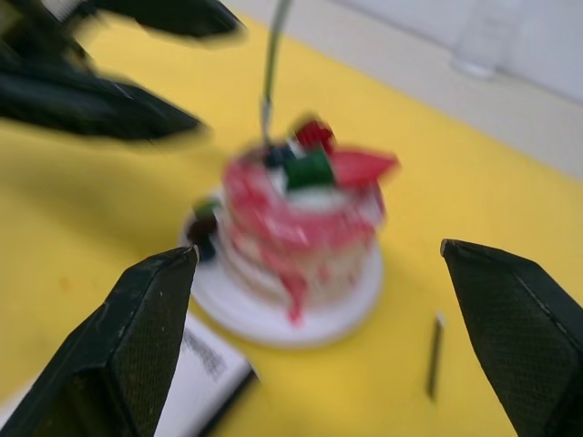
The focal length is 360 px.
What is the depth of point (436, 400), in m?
0.18
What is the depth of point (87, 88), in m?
0.12
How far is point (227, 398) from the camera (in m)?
0.16
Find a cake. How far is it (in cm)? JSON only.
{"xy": [298, 216], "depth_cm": 15.7}
